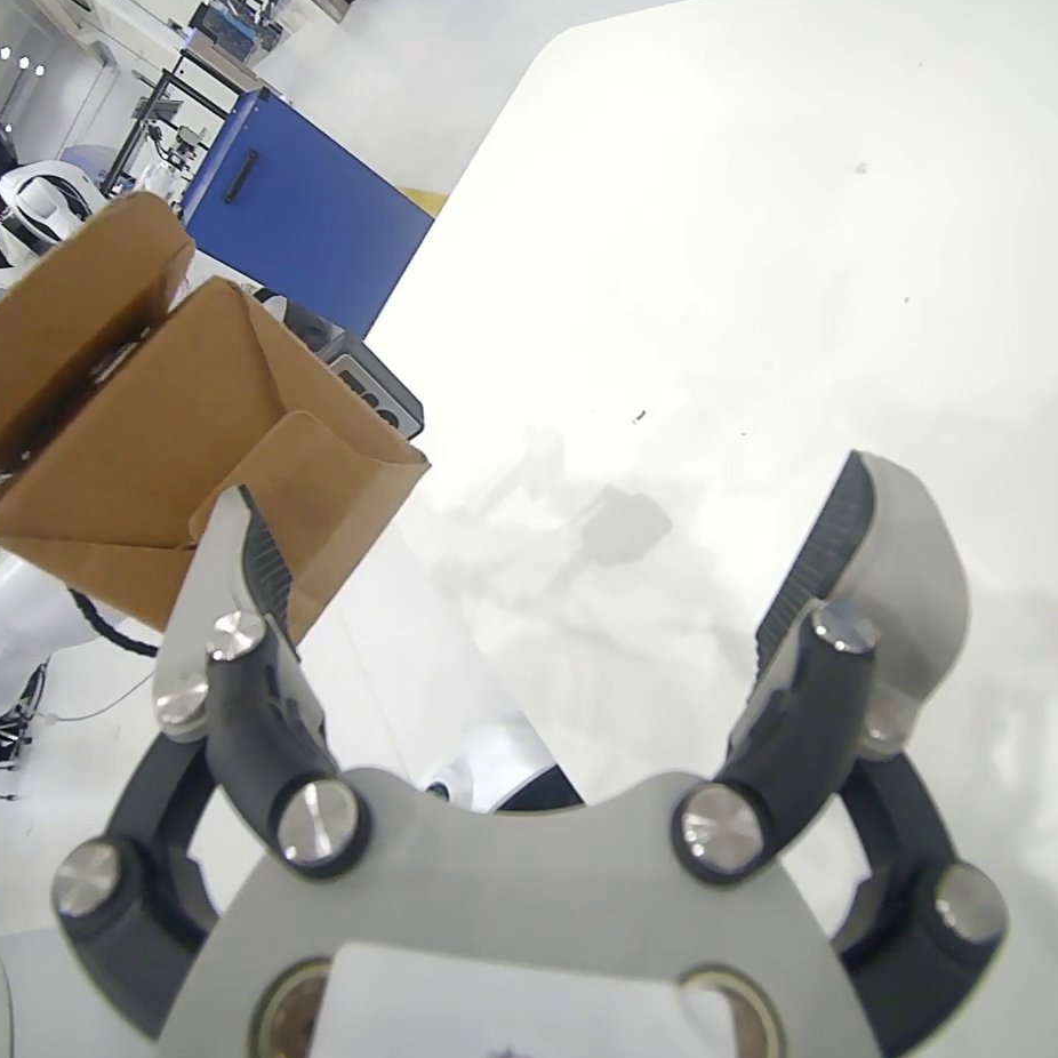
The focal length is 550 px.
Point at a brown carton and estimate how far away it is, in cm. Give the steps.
Pixel: (118, 465)
Edges: (48, 571), (284, 328)
Size in the image = sqrt((284 - 48)^2 + (571 - 328)^2) = 339 px
True size: about 8.3 cm
Depth = focal length * true size / size in the image = 550 * 8.3 / 339 = 13.5 cm
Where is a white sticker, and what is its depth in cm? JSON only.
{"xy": [398, 1014], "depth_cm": 4.3}
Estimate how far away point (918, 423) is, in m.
0.27
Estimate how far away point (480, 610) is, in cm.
41.8
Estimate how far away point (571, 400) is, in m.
0.43
